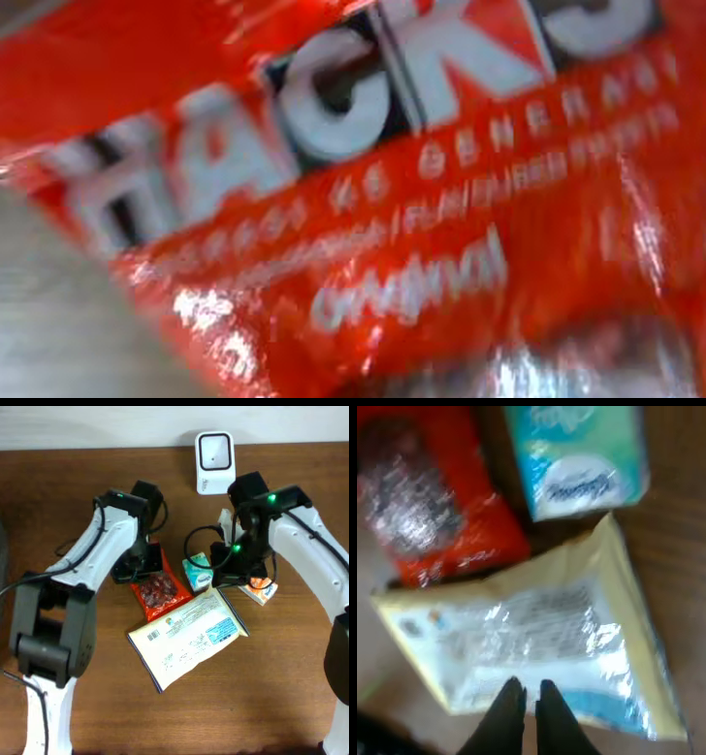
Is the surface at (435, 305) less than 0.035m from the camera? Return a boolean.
False
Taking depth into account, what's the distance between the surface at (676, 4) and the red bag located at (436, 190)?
0.047m
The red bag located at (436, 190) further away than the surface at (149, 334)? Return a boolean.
False
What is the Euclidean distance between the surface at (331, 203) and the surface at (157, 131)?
0.028m
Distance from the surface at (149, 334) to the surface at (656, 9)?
0.116m
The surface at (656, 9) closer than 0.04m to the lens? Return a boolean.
False
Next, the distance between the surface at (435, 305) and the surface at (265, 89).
0.042m
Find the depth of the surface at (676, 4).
0.086m
